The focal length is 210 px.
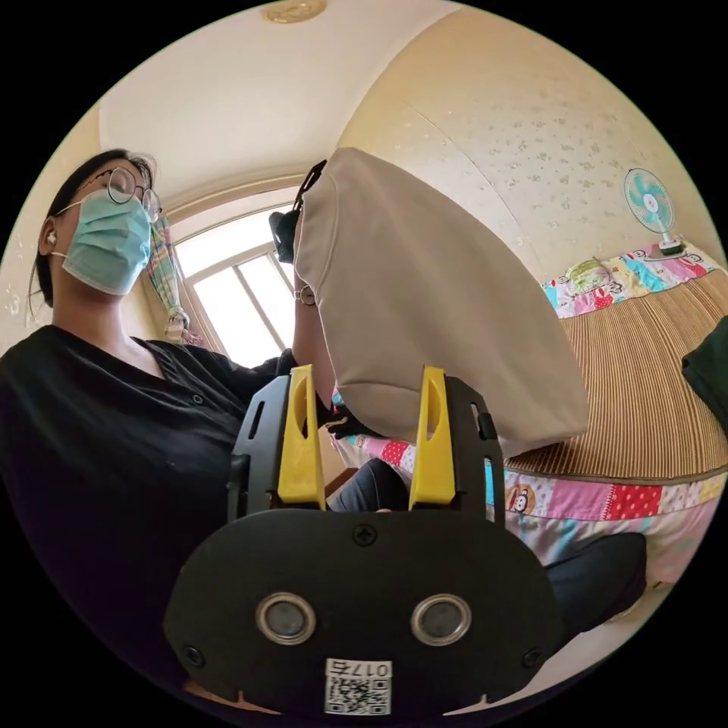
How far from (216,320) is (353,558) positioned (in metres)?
2.259

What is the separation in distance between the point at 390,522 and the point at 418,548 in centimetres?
1.0

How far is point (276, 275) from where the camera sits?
79.89 inches

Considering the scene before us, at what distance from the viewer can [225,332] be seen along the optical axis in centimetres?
174.6

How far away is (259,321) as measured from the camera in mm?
1905

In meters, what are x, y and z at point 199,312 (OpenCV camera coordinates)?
(-1.555, -0.559, 1.596)

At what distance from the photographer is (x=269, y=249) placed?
1.996 meters

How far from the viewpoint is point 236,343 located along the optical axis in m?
1.781

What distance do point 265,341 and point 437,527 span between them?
6.968 feet

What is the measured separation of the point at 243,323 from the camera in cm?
183.4

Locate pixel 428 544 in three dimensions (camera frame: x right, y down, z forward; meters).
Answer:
(0.016, 0.043, 0.042)

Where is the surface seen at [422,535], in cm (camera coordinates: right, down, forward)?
(1.5, 4.2, 4.4)

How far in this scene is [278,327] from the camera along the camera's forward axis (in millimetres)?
1971

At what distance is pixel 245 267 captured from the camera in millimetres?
1896

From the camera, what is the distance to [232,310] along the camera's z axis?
1796 mm
